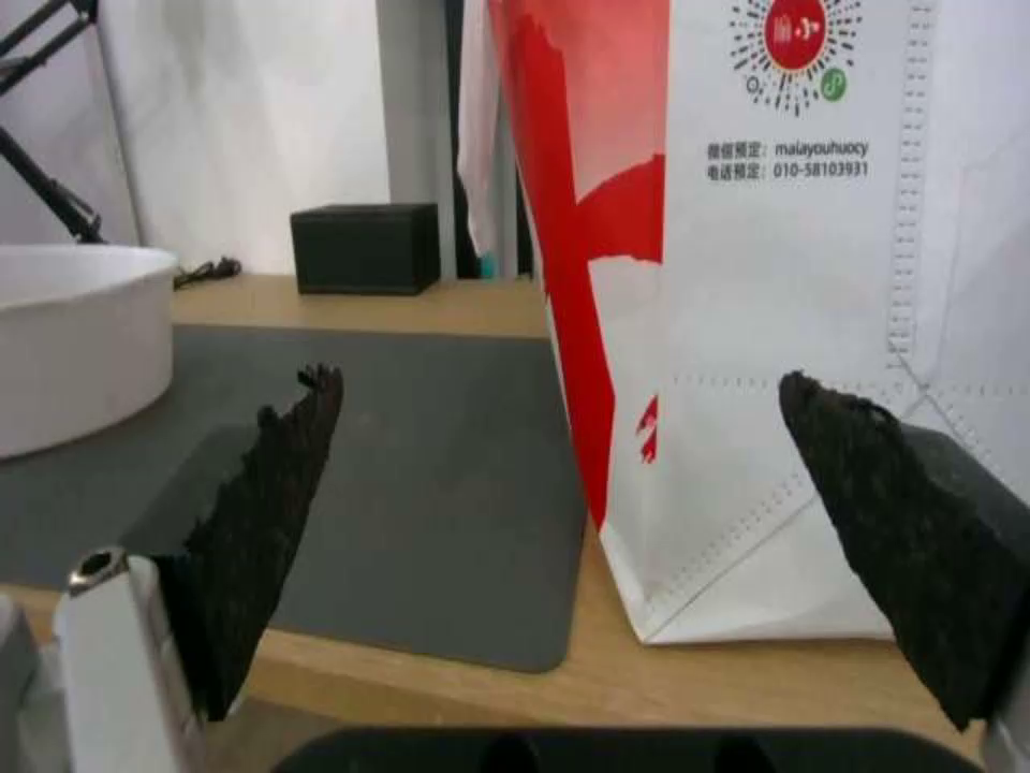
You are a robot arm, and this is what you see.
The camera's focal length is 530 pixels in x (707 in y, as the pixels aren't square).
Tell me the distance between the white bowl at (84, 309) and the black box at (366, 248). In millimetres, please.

Approximately 397 millimetres.

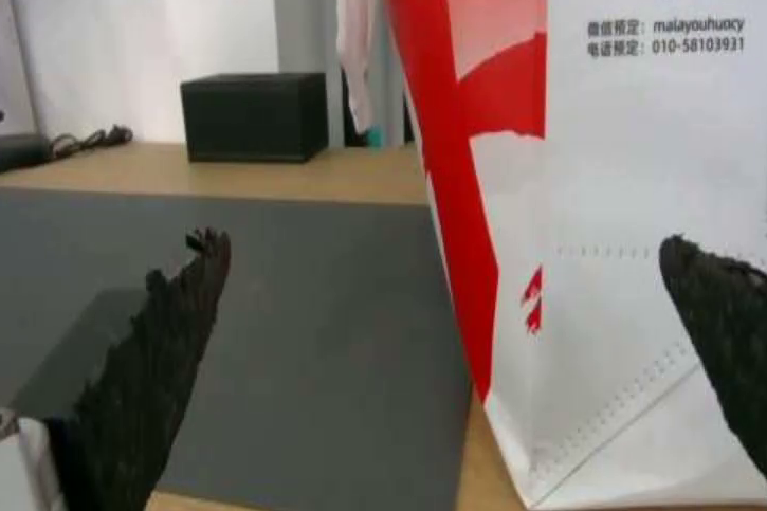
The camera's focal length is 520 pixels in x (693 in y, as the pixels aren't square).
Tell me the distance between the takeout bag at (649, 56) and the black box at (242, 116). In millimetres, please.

Approximately 686 millimetres.

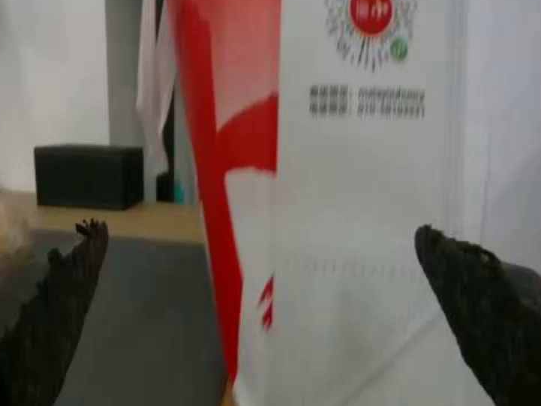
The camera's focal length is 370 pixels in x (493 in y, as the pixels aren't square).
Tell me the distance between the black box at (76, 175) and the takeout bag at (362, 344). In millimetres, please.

Approximately 695 millimetres.

